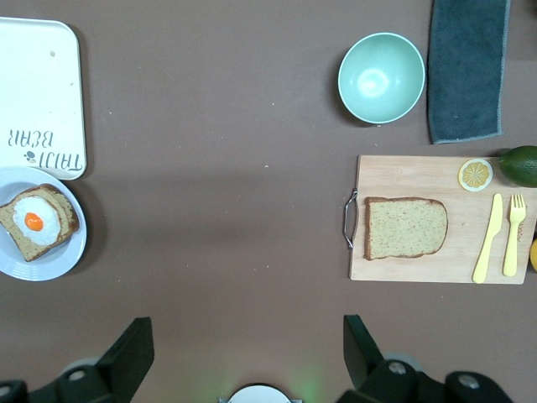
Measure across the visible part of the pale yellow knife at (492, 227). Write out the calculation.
True size ≈ 16.9 cm
Edges: (478, 283), (501, 196)
Apparent size = √((501 − 478)² + (283 − 196)²) = 90 px
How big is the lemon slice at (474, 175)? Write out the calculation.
True size ≈ 5.8 cm
Edges: (458, 175), (492, 175)
Apparent size = 492 − 458 = 34 px
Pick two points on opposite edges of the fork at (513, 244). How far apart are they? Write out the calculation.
True size ≈ 15.4 cm
Edges: (510, 275), (519, 194)
Apparent size = √((519 − 510)² + (275 − 194)²) = 81 px
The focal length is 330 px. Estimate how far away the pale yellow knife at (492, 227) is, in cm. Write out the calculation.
Depth = focal length × true size / apparent size = 330 × 16.9 / 90 = 62.0 cm
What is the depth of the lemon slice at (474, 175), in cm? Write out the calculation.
Depth = focal length × true size / apparent size = 330 × 5.8 / 34 = 56.3 cm
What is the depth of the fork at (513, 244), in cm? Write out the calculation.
Depth = focal length × true size / apparent size = 330 × 15.4 / 81 = 62.7 cm
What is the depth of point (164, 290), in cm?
64.6
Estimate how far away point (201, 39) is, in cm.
54.1
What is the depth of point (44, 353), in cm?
68.7
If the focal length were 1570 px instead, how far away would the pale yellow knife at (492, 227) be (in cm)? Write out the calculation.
Depth = focal length × true size / apparent size = 1570 × 16.9 / 90 = 294.8 cm
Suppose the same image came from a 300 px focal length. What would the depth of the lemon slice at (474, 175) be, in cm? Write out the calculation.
Depth = focal length × true size / apparent size = 300 × 5.8 / 34 = 51.2 cm
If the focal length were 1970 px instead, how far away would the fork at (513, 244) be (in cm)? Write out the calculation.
Depth = focal length × true size / apparent size = 1970 × 15.4 / 81 = 374.5 cm
